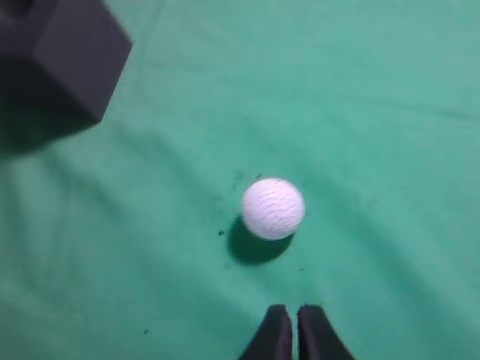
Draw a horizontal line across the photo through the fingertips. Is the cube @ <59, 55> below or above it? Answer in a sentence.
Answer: The cube @ <59, 55> appears above the fingertips in the photo.
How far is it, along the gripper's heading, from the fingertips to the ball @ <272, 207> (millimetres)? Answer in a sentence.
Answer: Projected onto the approach axis, the distance from the fingertips to the ball @ <272, 207> comes to 153 millimetres.
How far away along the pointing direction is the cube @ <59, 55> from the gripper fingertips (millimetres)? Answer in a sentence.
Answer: The along-axis distance from the fingertips to the cube @ <59, 55> works out to 202 millimetres.
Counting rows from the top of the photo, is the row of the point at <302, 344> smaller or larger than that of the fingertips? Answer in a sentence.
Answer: The row number is larger for the point at <302, 344>.
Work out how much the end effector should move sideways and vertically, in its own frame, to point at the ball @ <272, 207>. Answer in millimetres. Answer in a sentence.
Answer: It's 8 millimetres left and 42 millimetres down in the gripper's frame.
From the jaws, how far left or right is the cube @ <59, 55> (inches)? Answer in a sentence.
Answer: The side offset from the fingertips to the cube @ <59, 55> works out to 5.5 inches left.
